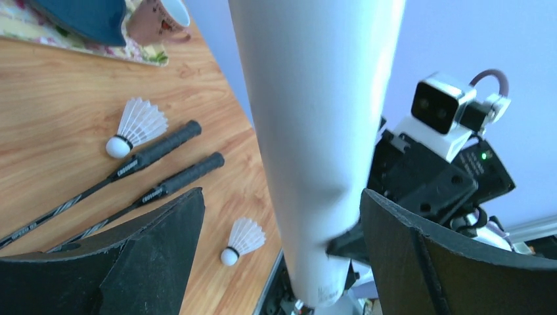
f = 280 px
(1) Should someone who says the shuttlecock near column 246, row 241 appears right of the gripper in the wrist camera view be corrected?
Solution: Yes
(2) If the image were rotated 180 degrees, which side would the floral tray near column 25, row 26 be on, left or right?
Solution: Right
